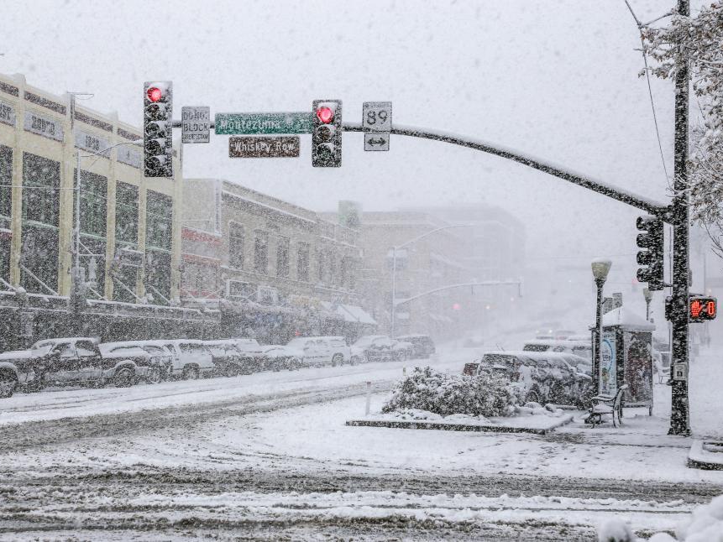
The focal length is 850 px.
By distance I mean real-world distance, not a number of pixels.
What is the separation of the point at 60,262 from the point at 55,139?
5.45 m

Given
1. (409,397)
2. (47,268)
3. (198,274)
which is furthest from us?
(198,274)

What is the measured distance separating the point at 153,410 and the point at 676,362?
38.3 ft

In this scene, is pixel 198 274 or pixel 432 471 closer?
pixel 432 471

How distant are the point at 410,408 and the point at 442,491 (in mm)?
8503

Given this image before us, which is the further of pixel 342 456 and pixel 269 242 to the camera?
pixel 269 242

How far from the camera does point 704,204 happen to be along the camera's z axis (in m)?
13.4

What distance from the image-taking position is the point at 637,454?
1382cm

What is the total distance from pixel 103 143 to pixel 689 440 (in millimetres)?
33111

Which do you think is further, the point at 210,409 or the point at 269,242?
the point at 269,242

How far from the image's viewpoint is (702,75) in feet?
44.1

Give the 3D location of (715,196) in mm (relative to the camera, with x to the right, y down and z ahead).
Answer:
(5397, -1132, 13005)

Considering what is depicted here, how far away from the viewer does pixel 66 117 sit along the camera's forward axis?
3841cm

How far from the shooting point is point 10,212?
35052 millimetres

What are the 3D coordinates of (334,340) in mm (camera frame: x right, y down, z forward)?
(-1535, 3951, 48488)

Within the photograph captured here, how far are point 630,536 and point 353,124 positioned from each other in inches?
465

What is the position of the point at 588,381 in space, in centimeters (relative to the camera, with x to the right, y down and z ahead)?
(597, 291, 2246)

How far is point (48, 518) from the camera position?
8.10 metres

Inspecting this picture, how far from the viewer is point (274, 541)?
24.1 ft

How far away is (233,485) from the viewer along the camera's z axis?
33.2 ft

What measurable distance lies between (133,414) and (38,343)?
10037 millimetres

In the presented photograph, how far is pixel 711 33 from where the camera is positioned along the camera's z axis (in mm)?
12408

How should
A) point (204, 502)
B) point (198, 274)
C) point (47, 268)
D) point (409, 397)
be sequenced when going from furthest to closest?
point (198, 274)
point (47, 268)
point (409, 397)
point (204, 502)
